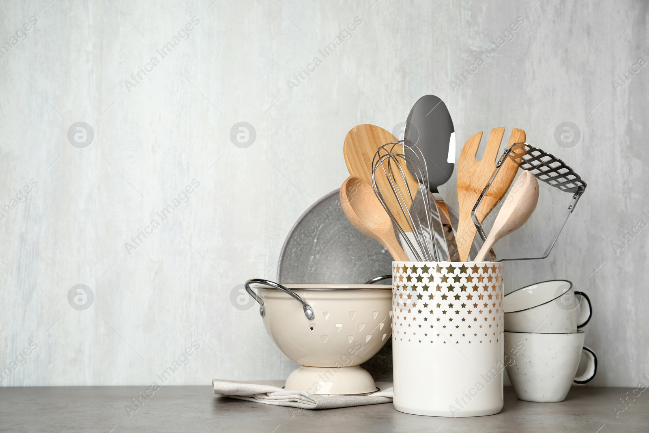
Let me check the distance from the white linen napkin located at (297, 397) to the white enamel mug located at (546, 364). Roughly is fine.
around 29 centimeters
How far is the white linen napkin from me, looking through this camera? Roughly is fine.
around 84 centimeters
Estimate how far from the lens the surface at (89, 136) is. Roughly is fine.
around 103 centimeters
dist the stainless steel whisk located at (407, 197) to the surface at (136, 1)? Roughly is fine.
around 47 centimeters
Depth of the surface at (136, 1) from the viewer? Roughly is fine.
around 105 centimeters
